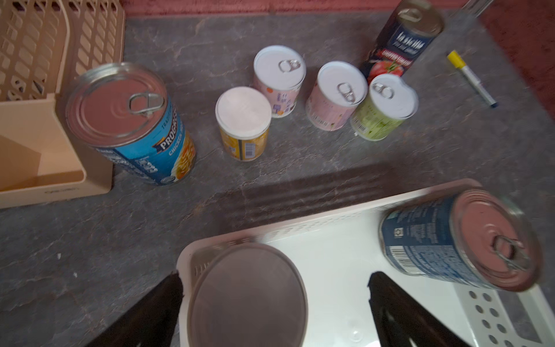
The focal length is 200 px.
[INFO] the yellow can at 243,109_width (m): 0.062
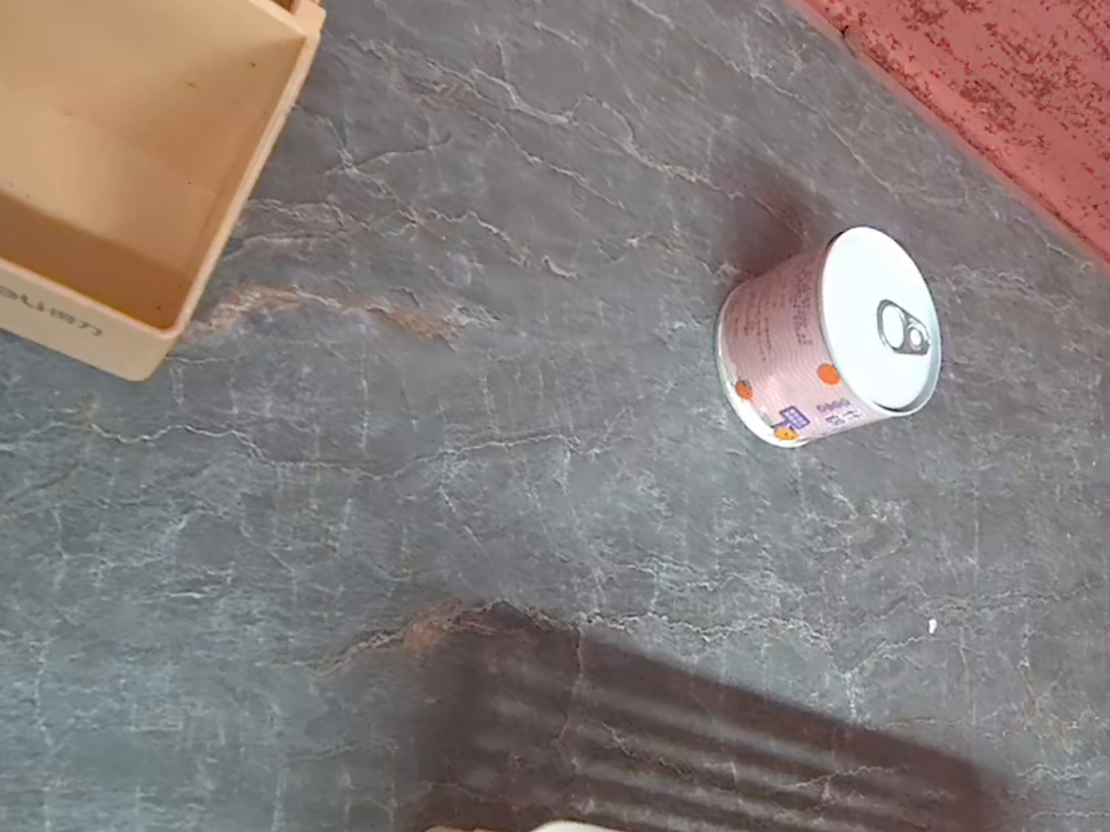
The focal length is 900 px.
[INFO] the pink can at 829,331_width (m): 0.096
